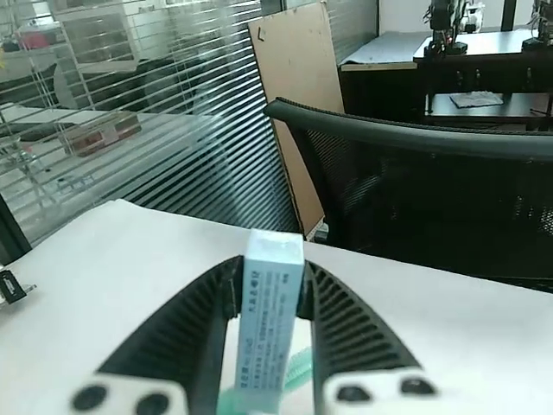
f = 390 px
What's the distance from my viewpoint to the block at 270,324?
Somewhere near 13.5cm.

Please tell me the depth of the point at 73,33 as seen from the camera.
Close to 70.0cm.

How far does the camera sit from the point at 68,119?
The depth is 72.3cm.

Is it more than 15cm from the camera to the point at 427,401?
no

